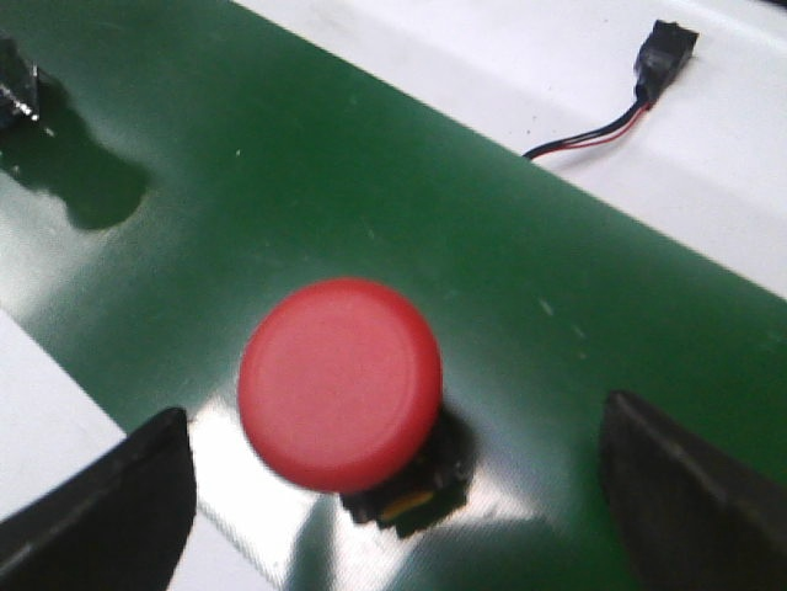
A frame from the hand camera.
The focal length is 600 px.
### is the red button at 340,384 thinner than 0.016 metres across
no

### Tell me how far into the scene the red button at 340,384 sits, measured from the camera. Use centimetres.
10.6 centimetres

